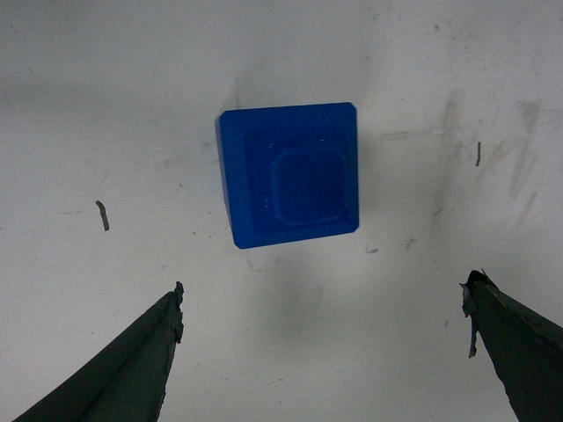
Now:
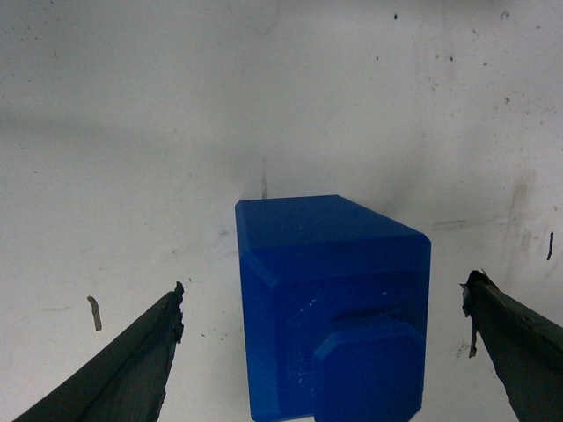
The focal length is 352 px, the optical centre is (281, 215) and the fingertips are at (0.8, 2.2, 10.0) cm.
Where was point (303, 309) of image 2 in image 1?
[265, 150]
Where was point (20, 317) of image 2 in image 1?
[41, 220]
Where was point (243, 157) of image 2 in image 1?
[218, 79]
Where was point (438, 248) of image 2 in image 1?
[385, 154]
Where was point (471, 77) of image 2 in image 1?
[405, 7]
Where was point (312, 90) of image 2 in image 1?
[274, 20]
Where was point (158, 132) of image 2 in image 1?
[146, 57]
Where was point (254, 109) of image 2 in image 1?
[226, 38]
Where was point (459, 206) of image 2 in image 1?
[401, 119]
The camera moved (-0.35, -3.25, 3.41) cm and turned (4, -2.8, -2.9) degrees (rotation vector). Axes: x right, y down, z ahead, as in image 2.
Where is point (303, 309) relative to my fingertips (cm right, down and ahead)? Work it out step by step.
Same point in image 1: (265, 150)
Lens distortion: small
With the camera's turn undone = (265, 150) rotated by (-4, 2.8, 2.9) degrees = (285, 175)
Shift in y = 175 - 309 = -134 px
Pixels from centre = 175 - 215 = -40 px
Depth = (focal length * move down - pixels from centre * move ahead) / shift = (352 * (-3.25) - (-40) * 3.41) / (-134) = (-1144 - (-136.4)) / (-134) = -1007.6 / (-134) = 7.5 cm
Right of the camera = (x - centre x) * depth / focal length = (303 - 281) * 7.5 / 352 = 0.5 cm
Down from the camera = (y - centre y) * depth / focal length = (309 - 215) * 7.5 / 352 = 2.0 cm
Offset = (right, down, depth) - fingertips = (0.5, 2.0, 7.5) - (0.8, 2.2, 10.0) = (-0.3, -0.2, -2.5) cm
Between the fingers? maybe
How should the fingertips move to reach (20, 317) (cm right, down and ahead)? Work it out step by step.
Same point in image 1: (41, 220)
Lens distortion: small
With the camera's turn undone = (41, 220) rotated by (-4, 2.8, 2.9) degrees = (64, 233)
Shift in y = 233 - 317 = -84 px
Pixels from centre = 233 - 215 = 18 px
Depth = (focal length * move down - pixels from centre * move ahead) / shift = (352 * (-3.25) - 18 * 3.41) / (-84) = (-1144 - 61.38) / (-84) = -1205.38 / (-84) = 14.3 cm
Right of the camera ~ -10.8 cm
Down from the camera ~ 4.2 cm
Offset = (right, down, depth) - fingertips = (-10.8, 4.2, 14.3) - (0.8, 2.2, 10.0) = (-11.6, 2.0, 4.3) cm
Between the fingers? no
